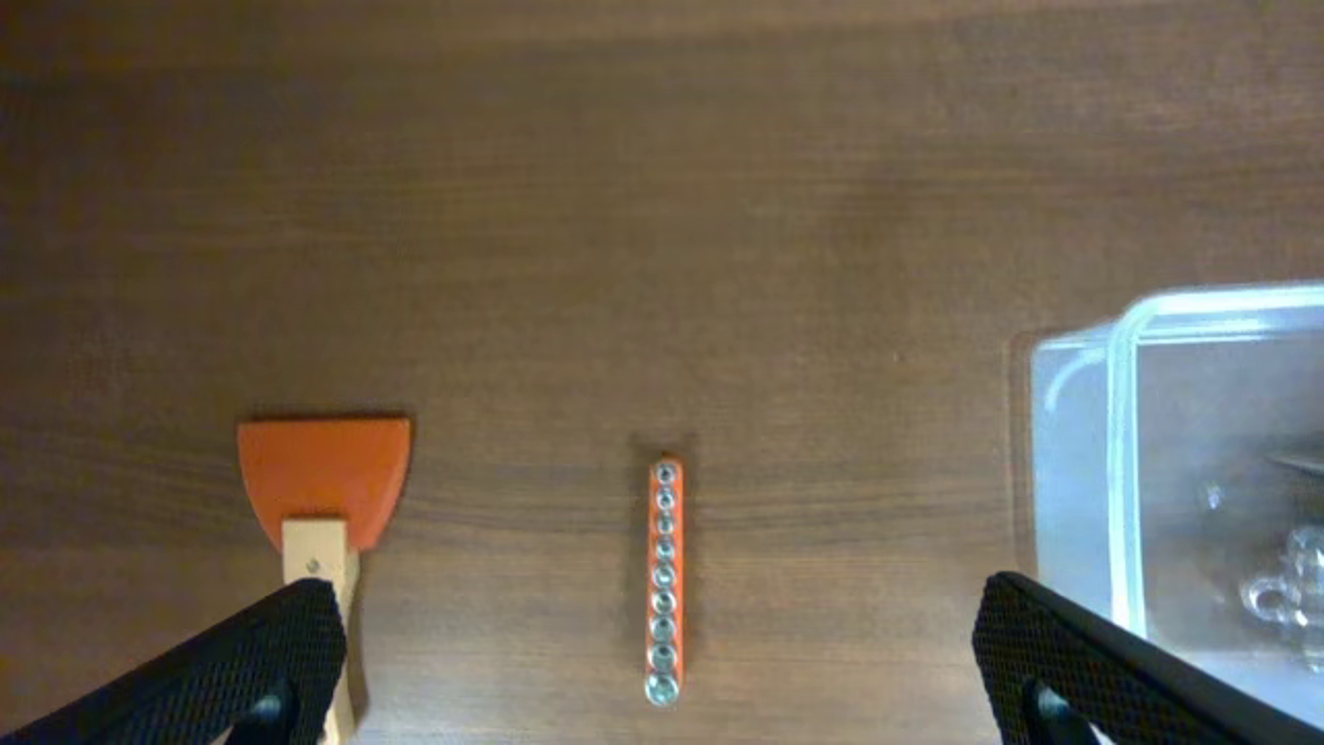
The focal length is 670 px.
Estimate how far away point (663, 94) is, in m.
0.36
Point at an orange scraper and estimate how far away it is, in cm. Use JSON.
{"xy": [323, 466], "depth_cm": 36.1}
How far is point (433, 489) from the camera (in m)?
0.36
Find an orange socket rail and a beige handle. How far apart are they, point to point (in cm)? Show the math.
Orange socket rail: pixel (665, 644), depth ≈ 33.2 cm
Beige handle: pixel (319, 557), depth ≈ 35.1 cm
Offset across the image ≈ 18.5 cm
Depth offset = 35.1 - 33.2 = 1.9 cm
Total distance = √(offset across the image² + depth offset²) = √(18.5² + 1.9²) = 18.6 cm
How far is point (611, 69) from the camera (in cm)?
36.2
